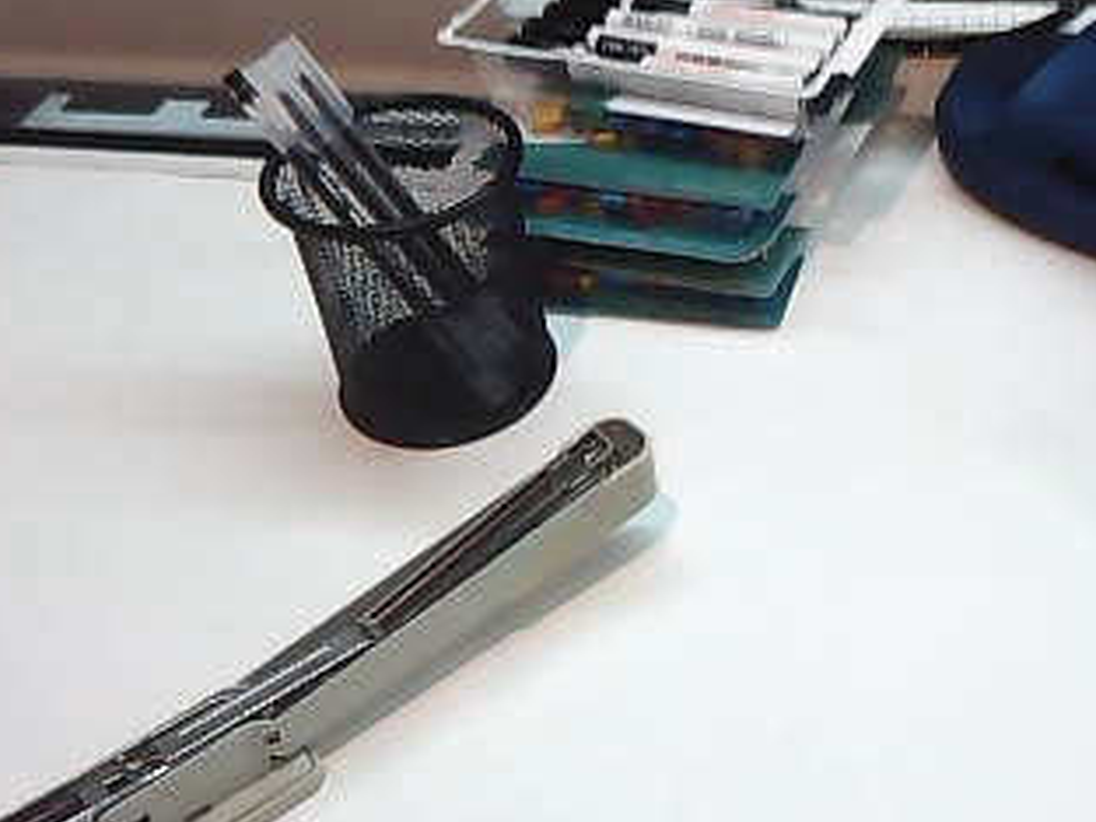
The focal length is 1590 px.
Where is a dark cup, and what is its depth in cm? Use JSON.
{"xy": [432, 302], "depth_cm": 56.1}
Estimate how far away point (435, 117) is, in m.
0.583
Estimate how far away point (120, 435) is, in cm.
60.4
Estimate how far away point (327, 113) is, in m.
0.567
